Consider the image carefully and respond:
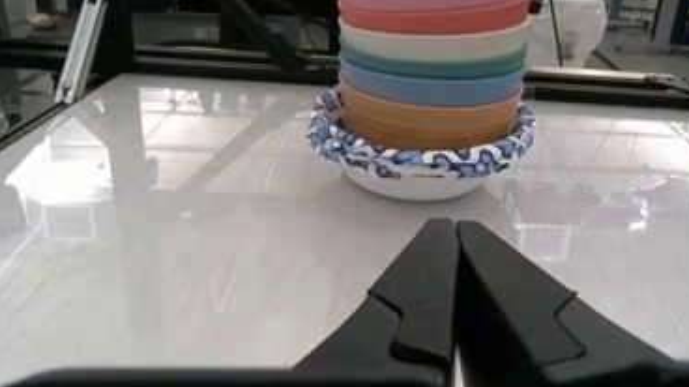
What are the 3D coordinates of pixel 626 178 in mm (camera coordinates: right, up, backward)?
(284, 15, -587)

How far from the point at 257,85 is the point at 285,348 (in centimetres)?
54.7

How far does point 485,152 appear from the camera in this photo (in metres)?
0.476

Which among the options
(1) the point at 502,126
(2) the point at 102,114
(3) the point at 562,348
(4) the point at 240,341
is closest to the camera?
(3) the point at 562,348

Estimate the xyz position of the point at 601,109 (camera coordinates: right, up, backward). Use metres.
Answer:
(0.356, 0.116, -0.802)

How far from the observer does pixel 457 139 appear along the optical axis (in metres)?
0.477

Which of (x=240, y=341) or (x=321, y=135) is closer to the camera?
(x=240, y=341)

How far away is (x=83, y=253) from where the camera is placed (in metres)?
0.439

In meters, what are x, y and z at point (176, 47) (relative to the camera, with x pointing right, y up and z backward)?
(-0.248, 0.218, -0.905)

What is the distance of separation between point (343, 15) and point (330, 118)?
101mm

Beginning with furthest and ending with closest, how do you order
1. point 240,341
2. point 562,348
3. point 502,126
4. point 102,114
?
point 102,114 > point 502,126 > point 240,341 > point 562,348

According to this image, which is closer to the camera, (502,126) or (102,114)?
(502,126)

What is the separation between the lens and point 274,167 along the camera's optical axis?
58.4 centimetres

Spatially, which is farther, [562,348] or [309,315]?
[309,315]

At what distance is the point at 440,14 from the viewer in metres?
0.429

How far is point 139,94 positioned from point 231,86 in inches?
4.57

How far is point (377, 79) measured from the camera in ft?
1.535

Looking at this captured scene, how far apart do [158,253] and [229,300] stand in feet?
0.264

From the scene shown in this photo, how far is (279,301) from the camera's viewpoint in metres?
0.390

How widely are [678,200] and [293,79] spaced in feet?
1.709

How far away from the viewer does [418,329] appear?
0.066 m

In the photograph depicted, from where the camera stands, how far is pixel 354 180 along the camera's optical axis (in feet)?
1.701

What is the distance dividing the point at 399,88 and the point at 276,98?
351 mm
